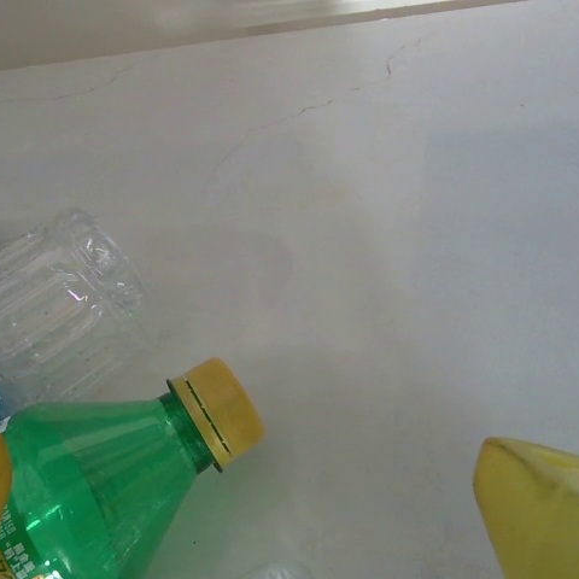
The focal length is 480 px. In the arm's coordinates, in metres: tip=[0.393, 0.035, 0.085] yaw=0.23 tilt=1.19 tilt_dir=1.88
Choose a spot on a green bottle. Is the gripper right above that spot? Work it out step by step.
Green bottle: pixel (106, 473)
Spot straight below the gripper: (285, 543)
Error right in the picture: about -0.040 m
Error up in the picture: about 0.007 m
Picture right, in the arm's axes = (cos(yaw), sin(yaw)) = (cos(0.23), sin(0.23)) = (0.974, 0.228)
Picture up, in the arm's axes = (-sin(yaw), cos(yaw)) = (-0.228, 0.974)
Move = error right * picture right + error up * picture up = -0.040 * (0.974, 0.228) + 0.007 * (-0.228, 0.974) = (-0.041, -0.002) m
Target = tip + move = (0.393, 0.035) + (-0.041, -0.002) = (0.352, 0.033) m
Length of the move = sqrt((-0.041)^2 + (-0.002)^2) = 0.041 m
Lined up (within 0.02 m)? 0.041 >= 0.02, so no
